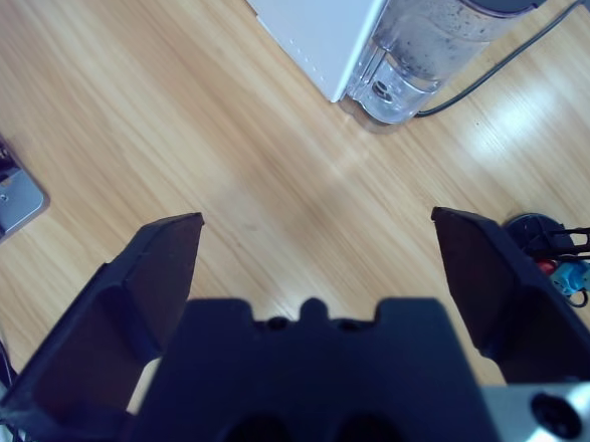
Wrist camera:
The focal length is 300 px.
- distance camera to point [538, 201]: 34 centimeters
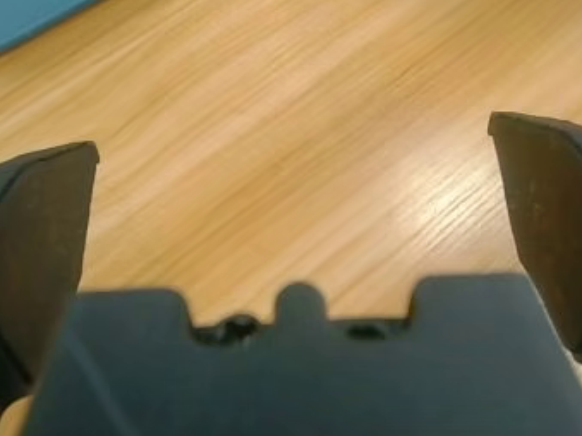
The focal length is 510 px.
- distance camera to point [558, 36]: 34 centimeters
